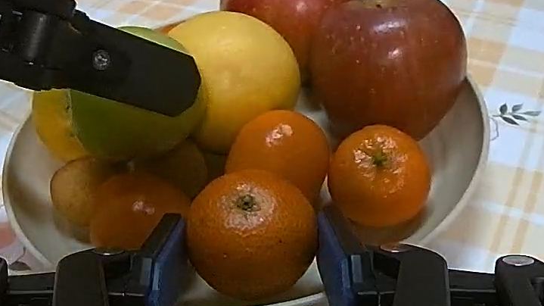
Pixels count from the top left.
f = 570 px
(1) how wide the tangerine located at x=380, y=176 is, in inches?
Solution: roughly 1.4 in
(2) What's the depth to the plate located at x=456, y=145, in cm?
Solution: roughly 20.4 cm
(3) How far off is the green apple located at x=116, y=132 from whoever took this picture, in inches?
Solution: roughly 6.8 in
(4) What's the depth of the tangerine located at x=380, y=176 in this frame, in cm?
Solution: roughly 18.2 cm
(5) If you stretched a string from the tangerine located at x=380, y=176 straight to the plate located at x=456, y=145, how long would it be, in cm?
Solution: roughly 4.2 cm
